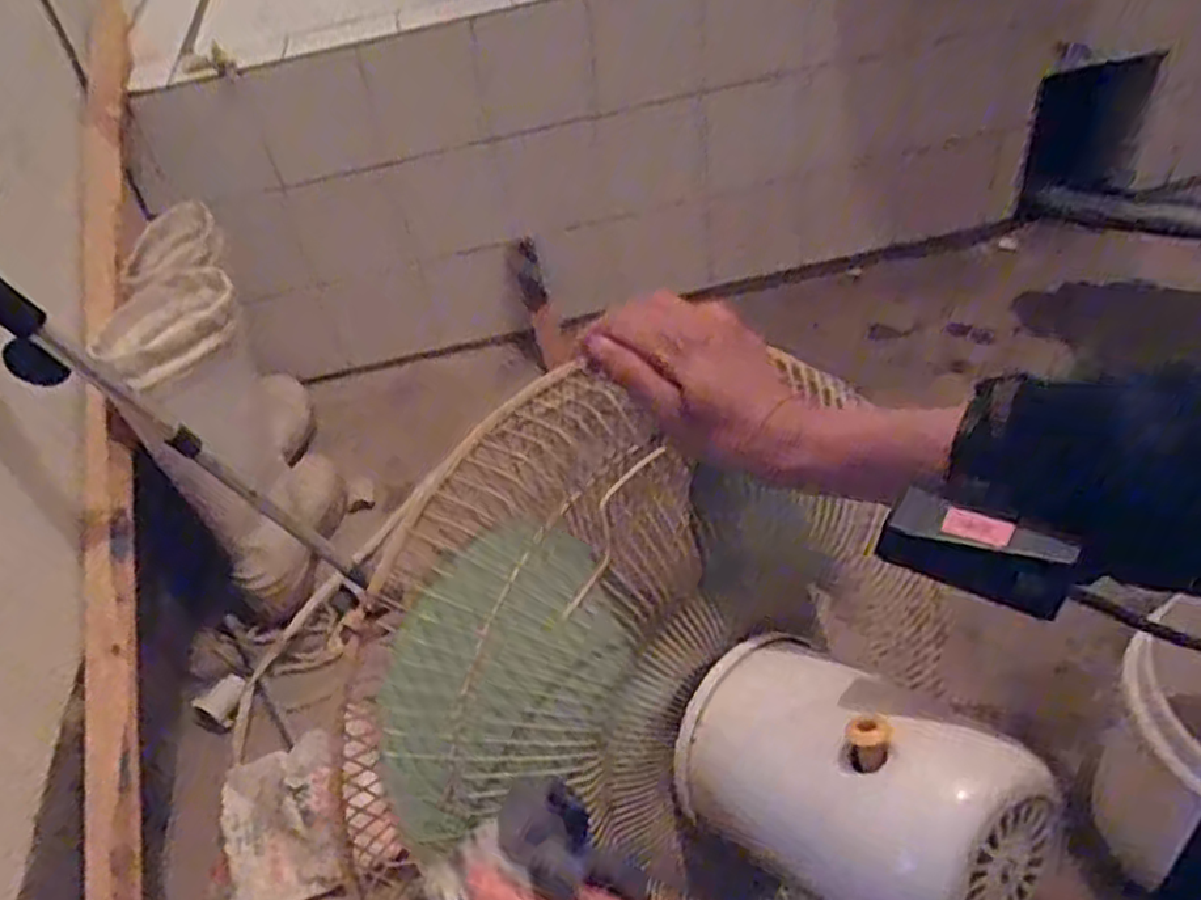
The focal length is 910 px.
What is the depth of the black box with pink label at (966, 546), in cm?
35.1
